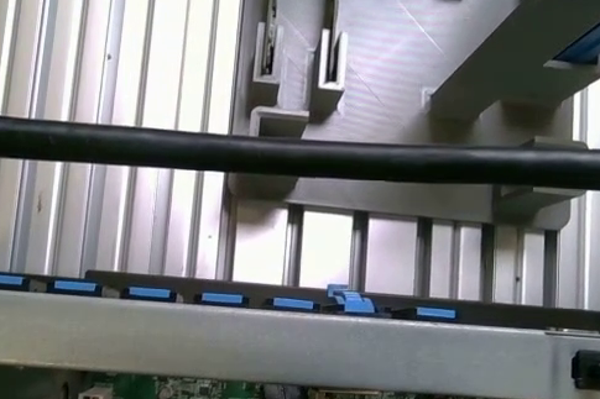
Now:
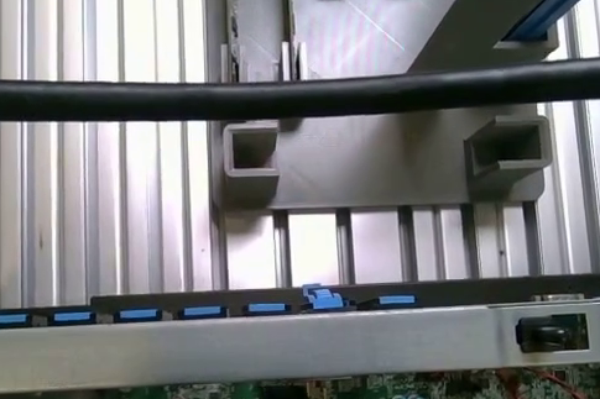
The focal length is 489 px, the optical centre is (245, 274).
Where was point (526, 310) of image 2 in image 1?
[585, 342]
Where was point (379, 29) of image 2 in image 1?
[422, 31]
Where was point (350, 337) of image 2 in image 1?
[392, 348]
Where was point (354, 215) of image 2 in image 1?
[372, 220]
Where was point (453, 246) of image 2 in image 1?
[469, 266]
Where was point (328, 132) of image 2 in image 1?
[357, 131]
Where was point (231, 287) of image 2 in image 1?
[237, 278]
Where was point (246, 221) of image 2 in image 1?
[260, 212]
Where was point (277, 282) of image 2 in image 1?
[284, 279]
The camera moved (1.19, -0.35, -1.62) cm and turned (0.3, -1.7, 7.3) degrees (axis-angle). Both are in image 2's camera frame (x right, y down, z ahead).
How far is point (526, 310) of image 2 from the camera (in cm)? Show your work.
Same point in image 1: (585, 342)
Lens distortion: small
Corrected for the turn = (585, 342) rotated by (-0.3, 1.7, -7.3) degrees = (613, 300)
Parallax in x = 613 - 526 = 87 px
Pixels from centre = 613 - 245 = 368 px
Depth = (focal length * move right - pixels from centre * move ahead) / parallax = (489 * 1.19 - 368 * (-1.62)) / 87 = (581.91 - (-596.16)) / 87 = 1178.07 / 87 = 13.5 cm
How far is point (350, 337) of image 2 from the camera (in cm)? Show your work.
Same point in image 1: (392, 348)
Lens distortion: small
Corrected for the turn = (392, 348) rotated by (-0.3, 1.7, -7.3) degrees = (417, 331)
Parallax in x = 417 - 350 = 67 px
Pixels from centre = 417 - 245 = 172 px
Depth = (focal length * move right - pixels from centre * move ahead) / parallax = (489 * 1.19 - 172 * (-1.62)) / 67 = (581.91 - (-278.64)) / 67 = 860.55 / 67 = 12.8 cm
